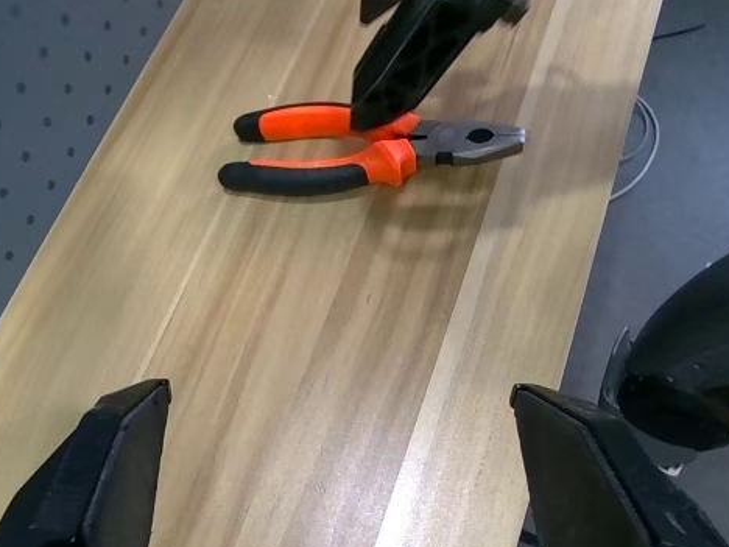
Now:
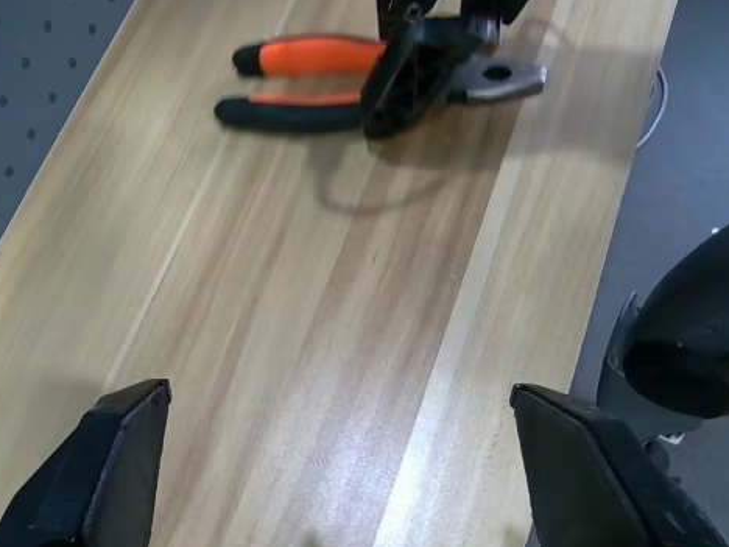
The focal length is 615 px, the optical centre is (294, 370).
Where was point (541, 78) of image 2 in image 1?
[520, 139]
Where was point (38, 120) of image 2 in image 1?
[57, 172]
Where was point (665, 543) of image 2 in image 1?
on the gripper
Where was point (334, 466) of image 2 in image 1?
[330, 494]
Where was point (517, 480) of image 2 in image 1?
[502, 507]
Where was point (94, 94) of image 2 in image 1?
[109, 147]
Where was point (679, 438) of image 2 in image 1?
[678, 470]
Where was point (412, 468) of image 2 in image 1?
[403, 495]
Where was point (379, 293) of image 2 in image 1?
[372, 331]
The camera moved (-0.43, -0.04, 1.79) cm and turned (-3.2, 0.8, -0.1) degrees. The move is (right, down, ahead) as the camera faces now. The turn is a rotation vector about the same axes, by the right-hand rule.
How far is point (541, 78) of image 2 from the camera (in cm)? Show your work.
In image 1: (520, 139)
Lens distortion: small
Corrected for the turn = (520, 139) rotated by (3.2, -0.8, 0.1) degrees = (516, 101)
Parallax in x = 516 − 541 = -25 px
Pixels from centre = 516 − 294 = 222 px
Depth = (focal length × move right − pixels from centre × move ahead) / parallax = (615 × (-0.43) − 222 × 1.79) / (-25) = (-264.45 − 397.38) / (-25) = -661.83 / (-25) = 26.5 cm
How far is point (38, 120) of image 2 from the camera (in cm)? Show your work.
In image 1: (57, 172)
Lens distortion: small
Corrected for the turn = (57, 172) rotated by (3.2, -0.8, 0.1) degrees = (43, 132)
Parallax in y = 132 − 120 = 12 px
Pixels from centre = 132 − 370 = -238 px
Depth = (focal length × move down − pixels from centre × move ahead) / parallax = (615 × (-0.04) − (-238) × 1.79) / 12 = (-24.6 − (-426.02)) / 12 = 401.42 / 12 = 33.5 cm
